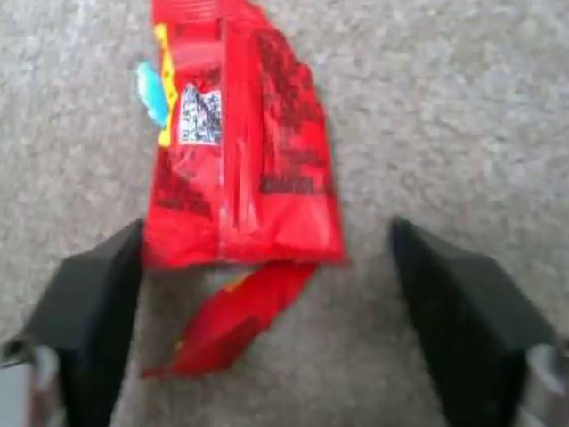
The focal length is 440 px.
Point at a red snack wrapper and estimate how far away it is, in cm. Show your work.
Pixel: (239, 143)
Opposite edges: (153, 186), (330, 161)
Size in pixels = sqrt((330 - 153)^2 + (186 - 161)^2) = 179 px
Physical size: about 5.1 cm
Distance from the camera = focal length * physical size / size in pixels = 440 * 5.1 / 179 = 12.5 cm
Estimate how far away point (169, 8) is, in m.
0.131
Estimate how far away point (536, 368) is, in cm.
7.4
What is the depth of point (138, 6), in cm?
15.3
